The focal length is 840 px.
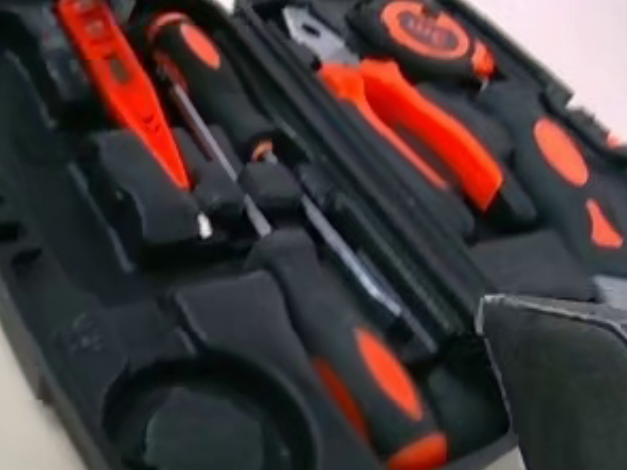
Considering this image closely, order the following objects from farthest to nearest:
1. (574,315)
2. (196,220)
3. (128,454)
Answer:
(196,220) > (128,454) > (574,315)

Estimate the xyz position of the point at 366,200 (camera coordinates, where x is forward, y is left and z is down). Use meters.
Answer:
(0.309, -0.018, -0.012)

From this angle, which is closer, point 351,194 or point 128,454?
point 128,454

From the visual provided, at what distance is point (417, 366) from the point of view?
27.1 centimetres

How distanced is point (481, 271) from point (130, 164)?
124mm

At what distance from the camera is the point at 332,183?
316mm

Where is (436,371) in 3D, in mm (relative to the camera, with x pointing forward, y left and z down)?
(273, -38, 43)

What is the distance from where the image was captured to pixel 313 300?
0.26m

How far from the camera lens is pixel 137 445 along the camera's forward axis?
210 mm

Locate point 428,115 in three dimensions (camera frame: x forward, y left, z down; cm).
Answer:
(36.0, -4.6, -4.8)

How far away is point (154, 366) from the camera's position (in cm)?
22.8

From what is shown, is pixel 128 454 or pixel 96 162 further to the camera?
pixel 96 162

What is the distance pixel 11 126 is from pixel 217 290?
10.4 cm

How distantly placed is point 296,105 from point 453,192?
0.07m

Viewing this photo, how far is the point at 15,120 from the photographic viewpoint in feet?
0.96

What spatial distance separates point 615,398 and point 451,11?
396 millimetres

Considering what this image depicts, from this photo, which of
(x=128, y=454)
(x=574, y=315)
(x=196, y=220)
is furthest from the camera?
(x=196, y=220)

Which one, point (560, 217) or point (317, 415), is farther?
point (560, 217)

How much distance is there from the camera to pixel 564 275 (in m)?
0.32

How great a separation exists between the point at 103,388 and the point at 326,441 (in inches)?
2.43

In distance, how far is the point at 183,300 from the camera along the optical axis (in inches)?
9.59

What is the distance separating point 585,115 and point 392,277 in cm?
16.6

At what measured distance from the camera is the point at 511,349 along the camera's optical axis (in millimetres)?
99
